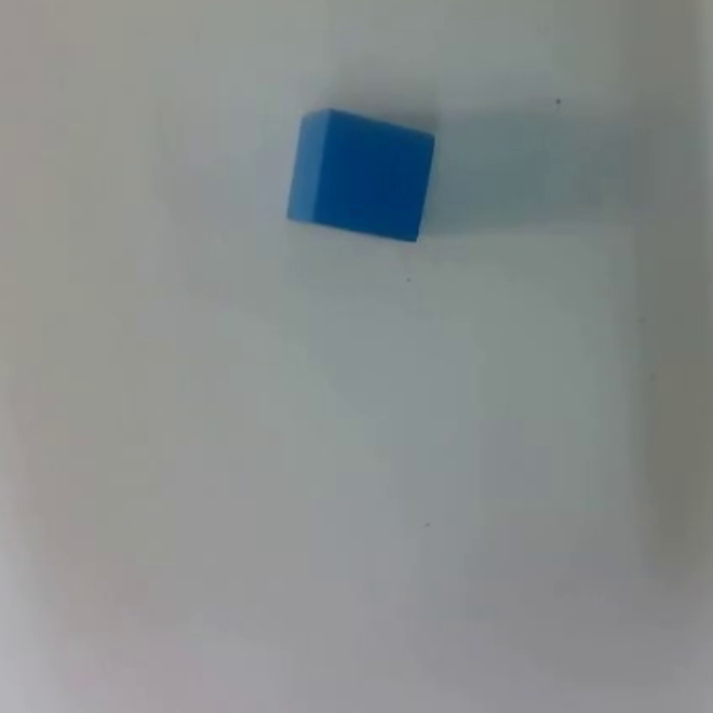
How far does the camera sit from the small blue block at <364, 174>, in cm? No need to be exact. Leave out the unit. 26
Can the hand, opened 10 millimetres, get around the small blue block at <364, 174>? no
